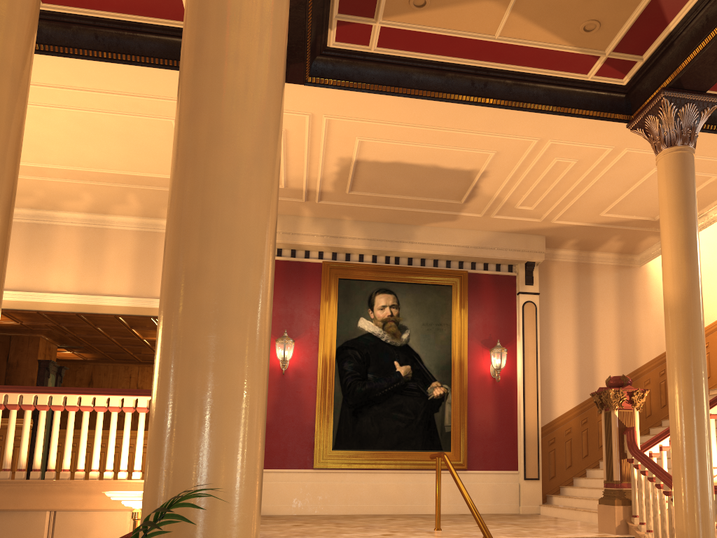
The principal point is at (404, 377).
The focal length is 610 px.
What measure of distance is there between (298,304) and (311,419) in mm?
1925

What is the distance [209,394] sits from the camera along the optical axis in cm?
178

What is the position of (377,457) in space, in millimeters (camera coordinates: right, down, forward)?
(-448, 1293, 9898)

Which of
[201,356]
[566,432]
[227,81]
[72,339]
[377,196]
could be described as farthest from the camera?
[72,339]

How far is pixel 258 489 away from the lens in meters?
1.88

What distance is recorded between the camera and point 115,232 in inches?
393

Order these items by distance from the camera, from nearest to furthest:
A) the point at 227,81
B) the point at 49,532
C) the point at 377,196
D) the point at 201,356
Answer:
the point at 201,356 → the point at 227,81 → the point at 49,532 → the point at 377,196

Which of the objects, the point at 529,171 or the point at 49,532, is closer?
the point at 49,532

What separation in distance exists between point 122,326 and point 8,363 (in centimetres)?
248

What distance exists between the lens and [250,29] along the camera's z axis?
1985mm

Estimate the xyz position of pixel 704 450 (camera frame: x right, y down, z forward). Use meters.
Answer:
(2.73, 0.66, 5.57)

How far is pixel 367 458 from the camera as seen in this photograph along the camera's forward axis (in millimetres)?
9864

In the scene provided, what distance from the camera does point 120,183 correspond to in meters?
8.83

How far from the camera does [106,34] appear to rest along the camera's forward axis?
5558 mm

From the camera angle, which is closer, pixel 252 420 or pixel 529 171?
pixel 252 420

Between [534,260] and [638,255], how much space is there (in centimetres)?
240

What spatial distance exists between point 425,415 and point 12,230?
727 centimetres

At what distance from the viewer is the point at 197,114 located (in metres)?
1.92

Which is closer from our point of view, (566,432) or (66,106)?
(66,106)

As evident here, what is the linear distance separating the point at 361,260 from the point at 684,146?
18.5 feet

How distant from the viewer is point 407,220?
396 inches

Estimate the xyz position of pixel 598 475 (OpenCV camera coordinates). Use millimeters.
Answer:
(3297, 1667, 10385)

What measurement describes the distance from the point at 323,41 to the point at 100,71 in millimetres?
2523
